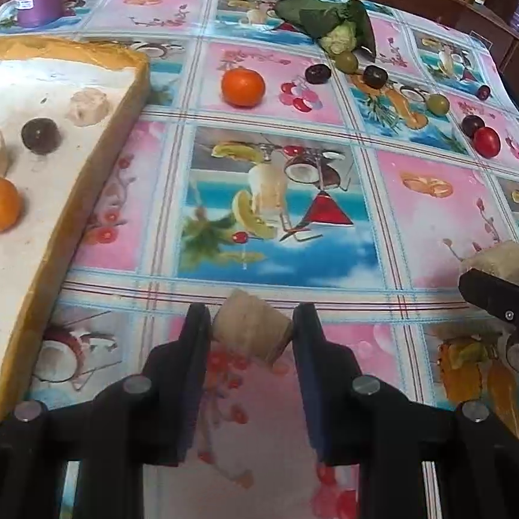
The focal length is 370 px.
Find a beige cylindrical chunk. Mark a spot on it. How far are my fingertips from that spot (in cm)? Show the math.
Where the fingertips would meet: at (248, 315), depth: about 13.1 cm
Beige cylindrical chunk: at (249, 327), depth: about 10.7 cm
Ahead = object depth - fingertip depth = 10.7 - 13.1 = -2.4 cm
Right of the fingertips: about 0.0 cm
Down from the fingertips: about -0.3 cm
Straight-line distance = sqrt(ahead^2 + right^2 + down^2) = sqrt((-2.4)^2 + 0.0^2 + (-0.3)^2) = 2.4 cm
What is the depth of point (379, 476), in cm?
4.8
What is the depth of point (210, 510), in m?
0.122
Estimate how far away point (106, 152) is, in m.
0.202
